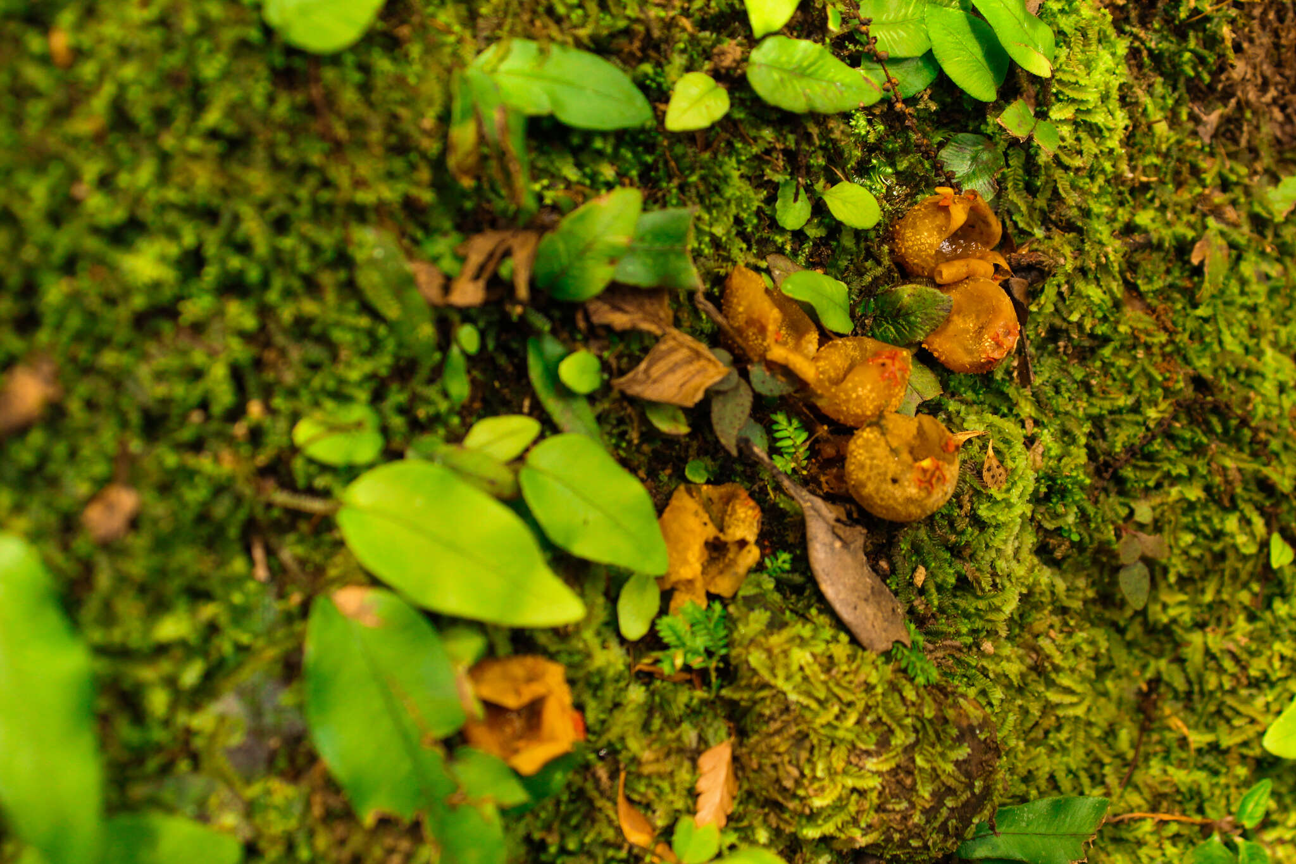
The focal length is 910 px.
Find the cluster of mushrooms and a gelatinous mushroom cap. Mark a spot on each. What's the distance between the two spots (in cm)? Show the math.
Cluster of mushrooms: at (881, 368), depth ≈ 15.8 cm
Gelatinous mushroom cap: at (902, 466), depth ≈ 15.6 cm
Offset in the image plane ≈ 1.7 cm
Depth offset = 15.8 - 15.6 = 0.2 cm
Distance = √(offset in the image plane² + depth offset²) = √(1.7² + 0.2²) = 1.7 cm
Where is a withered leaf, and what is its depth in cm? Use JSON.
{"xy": [845, 568], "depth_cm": 16.3}
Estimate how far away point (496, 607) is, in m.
0.120
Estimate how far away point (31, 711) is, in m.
0.103
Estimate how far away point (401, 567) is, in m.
0.119
